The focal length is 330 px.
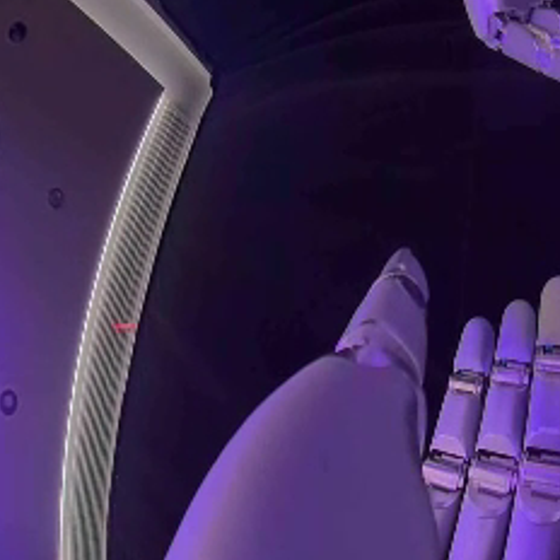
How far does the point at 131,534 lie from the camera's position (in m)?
0.899

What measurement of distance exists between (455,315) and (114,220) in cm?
123.4

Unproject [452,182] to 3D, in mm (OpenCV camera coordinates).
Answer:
(325, -171, 594)

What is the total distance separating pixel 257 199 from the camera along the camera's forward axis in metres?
0.965

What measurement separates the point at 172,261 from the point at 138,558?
0.779 meters

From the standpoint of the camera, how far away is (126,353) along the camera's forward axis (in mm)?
1184

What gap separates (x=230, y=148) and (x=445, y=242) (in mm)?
846

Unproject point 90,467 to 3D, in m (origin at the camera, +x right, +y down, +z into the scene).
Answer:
(-0.719, 0.472, 1.042)

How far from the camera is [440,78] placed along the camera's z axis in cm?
72.2

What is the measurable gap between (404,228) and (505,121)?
0.294m

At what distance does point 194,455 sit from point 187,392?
14.5 centimetres

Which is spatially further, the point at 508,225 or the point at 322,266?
the point at 322,266

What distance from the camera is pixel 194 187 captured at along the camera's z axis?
1.258 metres

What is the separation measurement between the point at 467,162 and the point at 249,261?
1.809 feet

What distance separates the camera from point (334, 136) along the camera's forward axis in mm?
858

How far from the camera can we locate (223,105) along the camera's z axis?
1388 millimetres

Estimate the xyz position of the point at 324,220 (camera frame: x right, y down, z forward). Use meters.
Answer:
(0.098, -0.110, 0.765)

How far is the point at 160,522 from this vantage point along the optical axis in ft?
2.686

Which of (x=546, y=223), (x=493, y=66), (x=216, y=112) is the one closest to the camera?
(x=546, y=223)

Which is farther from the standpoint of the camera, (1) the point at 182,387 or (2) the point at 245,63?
(2) the point at 245,63

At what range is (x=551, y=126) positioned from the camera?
50.5 cm

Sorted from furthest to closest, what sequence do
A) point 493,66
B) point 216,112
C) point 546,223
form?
point 216,112, point 493,66, point 546,223
